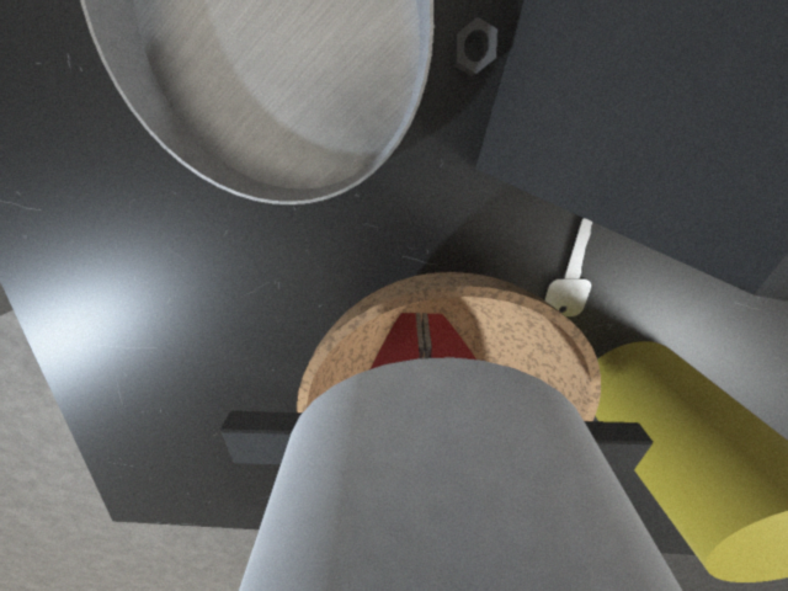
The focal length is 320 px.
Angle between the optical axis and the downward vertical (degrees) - 28 degrees
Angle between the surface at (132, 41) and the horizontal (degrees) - 84 degrees
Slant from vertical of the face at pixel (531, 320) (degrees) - 28 degrees
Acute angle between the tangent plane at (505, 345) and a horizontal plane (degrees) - 48 degrees
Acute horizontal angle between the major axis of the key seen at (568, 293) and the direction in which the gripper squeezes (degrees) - 90 degrees
